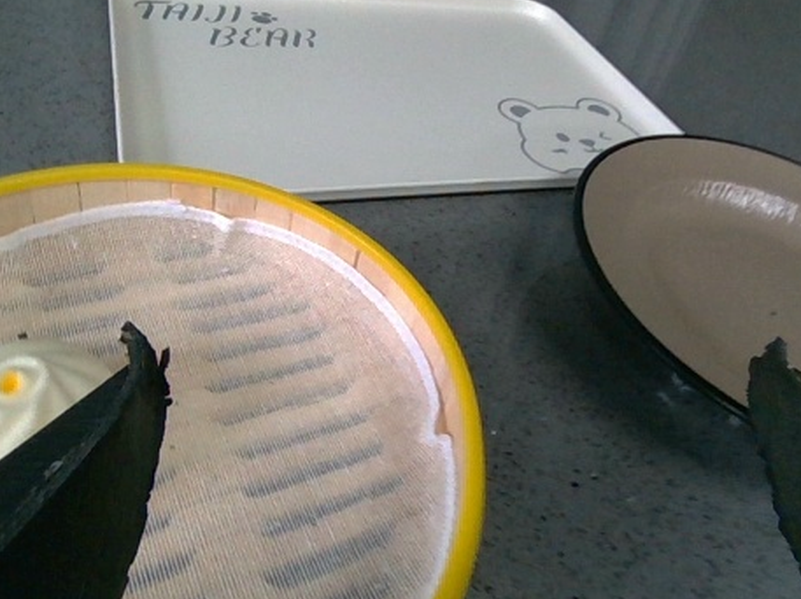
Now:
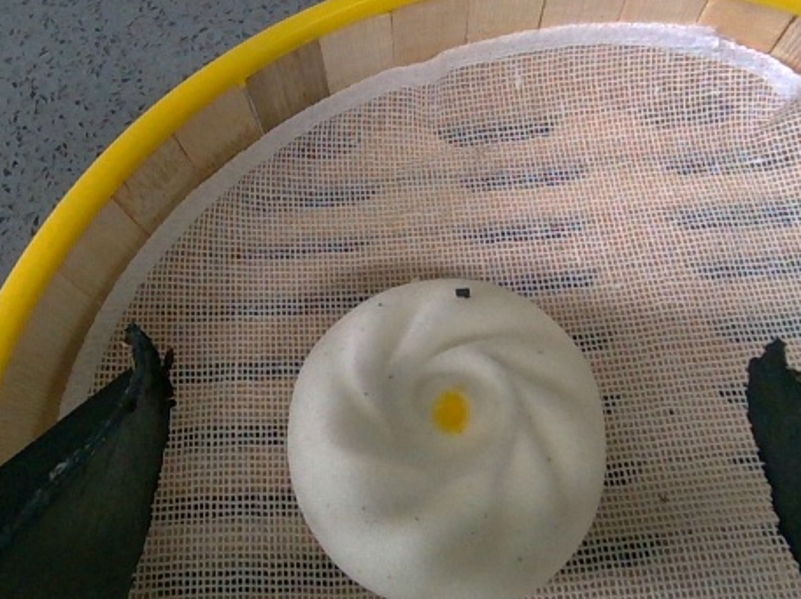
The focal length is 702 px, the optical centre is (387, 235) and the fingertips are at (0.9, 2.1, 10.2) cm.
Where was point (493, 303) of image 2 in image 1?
[44, 342]
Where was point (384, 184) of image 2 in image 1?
out of view
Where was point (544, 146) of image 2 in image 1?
[95, 280]
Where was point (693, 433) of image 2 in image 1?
[190, 410]
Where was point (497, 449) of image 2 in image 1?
[38, 396]
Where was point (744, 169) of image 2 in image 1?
[217, 275]
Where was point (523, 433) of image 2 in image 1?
[54, 387]
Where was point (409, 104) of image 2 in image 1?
out of view
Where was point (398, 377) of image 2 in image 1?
out of view
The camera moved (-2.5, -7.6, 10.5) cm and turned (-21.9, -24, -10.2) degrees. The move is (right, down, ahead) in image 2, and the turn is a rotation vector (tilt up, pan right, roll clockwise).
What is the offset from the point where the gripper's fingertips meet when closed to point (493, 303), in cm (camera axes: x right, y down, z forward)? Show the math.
Same point in image 1: (44, 342)
Lens distortion: small
Corrected for the turn = (44, 342) rotated by (21.9, 24, 10.2) degrees = (370, 37)
Shift in y = 37 - 303 = -266 px
Pixels from centre = 37 - 235 = -198 px
Depth = (focal length * move down - pixels from centre * move ahead) / shift = (702 * (-7.6) - (-198) * 10.5) / (-266) = (-5335.2 - (-2079)) / (-266) = -3256.2 / (-266) = 12.2 cm
Right of the camera = (x - centre x) * depth / focal length = (493 - 387) * 12.2 / 702 = 1.8 cm
Down from the camera = (y - centre y) * depth / focal length = (303 - 235) * 12.2 / 702 = 1.2 cm
From the fingertips = (right, down, depth) - fingertips = (1.8, 1.2, 12.2) - (0.9, 2.1, 10.2) = (0.9, -0.9, 2.0) cm
Between the fingers? no
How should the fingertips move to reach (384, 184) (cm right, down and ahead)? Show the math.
Same point in image 1: out of view, so can't triangulate
Estimated depth: about 16.2 cm
Right of the camera = (x - centre x) * depth / focal length = (384 - 387) * 16.2 / 702 = -0.1 cm
Down from the camera = (y - centre y) * depth / focal length = (184 - 235) * 16.2 / 702 = -1.2 cm
From the fingertips = (right, down, depth) - fingertips = (-0.1, -1.2, 16.2) - (0.9, 2.1, 10.2) = (-1.0, -3.3, 6.0) cm
Between the fingers? no
